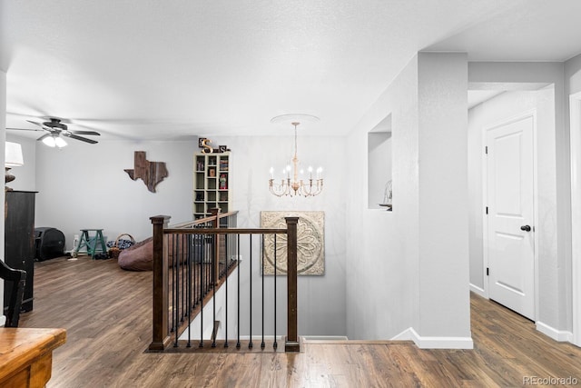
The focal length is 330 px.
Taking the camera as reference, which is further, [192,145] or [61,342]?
[192,145]

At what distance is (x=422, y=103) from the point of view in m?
2.68

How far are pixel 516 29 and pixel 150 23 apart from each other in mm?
2533

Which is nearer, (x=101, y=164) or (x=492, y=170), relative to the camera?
(x=492, y=170)

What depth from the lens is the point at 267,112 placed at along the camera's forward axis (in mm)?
4461

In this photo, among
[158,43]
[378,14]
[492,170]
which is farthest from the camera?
[492,170]

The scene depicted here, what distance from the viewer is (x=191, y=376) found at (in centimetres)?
224

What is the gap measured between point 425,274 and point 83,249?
6.79 m

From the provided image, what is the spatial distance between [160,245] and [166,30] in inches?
64.1

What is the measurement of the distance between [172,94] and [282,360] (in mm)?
2948

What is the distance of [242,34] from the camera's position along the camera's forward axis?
237 cm

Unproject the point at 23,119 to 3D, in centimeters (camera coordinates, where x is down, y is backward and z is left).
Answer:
(-110, -491, 396)

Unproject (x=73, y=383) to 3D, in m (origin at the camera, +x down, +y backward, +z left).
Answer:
(1.23, -2.15, 1.40)

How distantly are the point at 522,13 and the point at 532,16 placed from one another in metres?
0.11

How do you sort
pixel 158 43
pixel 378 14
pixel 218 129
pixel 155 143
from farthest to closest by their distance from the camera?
pixel 155 143, pixel 218 129, pixel 158 43, pixel 378 14

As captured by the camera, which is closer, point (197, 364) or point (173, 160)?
point (197, 364)

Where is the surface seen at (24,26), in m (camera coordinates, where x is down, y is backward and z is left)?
(-1.14, -2.26, 1.82)

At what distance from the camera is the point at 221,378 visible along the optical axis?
222 centimetres

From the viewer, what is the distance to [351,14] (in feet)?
6.87

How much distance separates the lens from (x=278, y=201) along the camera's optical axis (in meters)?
6.17

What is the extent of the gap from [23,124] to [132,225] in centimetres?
252

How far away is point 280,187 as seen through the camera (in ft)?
20.2

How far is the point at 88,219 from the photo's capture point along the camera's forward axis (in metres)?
6.81
